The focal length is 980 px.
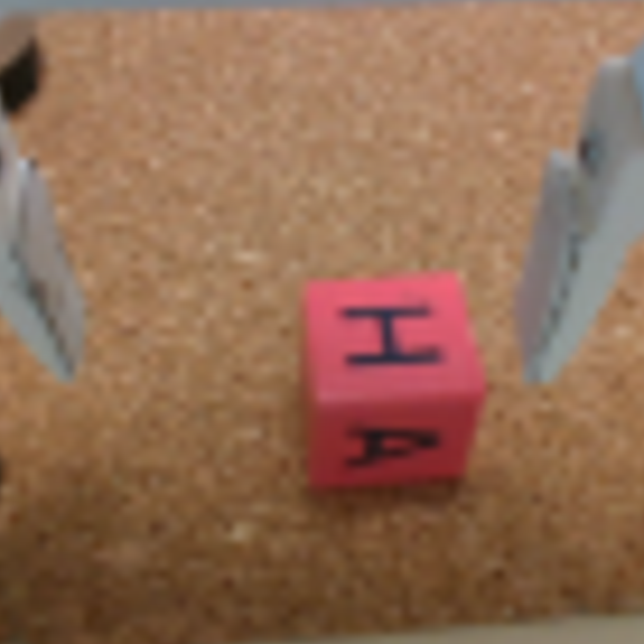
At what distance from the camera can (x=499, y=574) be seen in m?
0.203

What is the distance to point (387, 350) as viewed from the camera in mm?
191

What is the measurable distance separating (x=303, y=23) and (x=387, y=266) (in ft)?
0.340

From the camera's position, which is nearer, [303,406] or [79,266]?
[303,406]

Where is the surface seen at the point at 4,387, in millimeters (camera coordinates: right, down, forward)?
(-72, 15, 226)

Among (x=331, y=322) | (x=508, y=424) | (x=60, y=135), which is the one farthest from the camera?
(x=60, y=135)

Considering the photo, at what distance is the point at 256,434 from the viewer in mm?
220

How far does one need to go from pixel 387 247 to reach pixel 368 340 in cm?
6.9

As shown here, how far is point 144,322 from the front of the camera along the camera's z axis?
9.38 inches

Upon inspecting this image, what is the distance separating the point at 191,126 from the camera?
0.282 meters

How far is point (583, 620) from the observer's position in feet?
0.656

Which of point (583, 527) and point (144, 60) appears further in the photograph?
point (144, 60)

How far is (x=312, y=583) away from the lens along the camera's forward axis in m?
0.200

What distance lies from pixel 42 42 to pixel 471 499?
19.1 cm

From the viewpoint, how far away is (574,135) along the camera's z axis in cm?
28.6

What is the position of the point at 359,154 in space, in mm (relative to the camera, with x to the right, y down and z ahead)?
(11, -48, 278)

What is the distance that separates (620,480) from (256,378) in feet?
0.278

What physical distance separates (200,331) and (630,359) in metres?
0.104

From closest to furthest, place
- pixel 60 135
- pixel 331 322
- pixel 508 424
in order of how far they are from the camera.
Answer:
pixel 331 322 → pixel 508 424 → pixel 60 135

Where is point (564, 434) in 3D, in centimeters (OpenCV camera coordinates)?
(5.5, 2.6, 22.4)

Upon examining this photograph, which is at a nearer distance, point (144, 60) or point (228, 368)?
point (228, 368)

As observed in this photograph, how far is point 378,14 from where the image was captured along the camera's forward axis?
12.56 inches

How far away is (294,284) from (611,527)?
0.095 meters
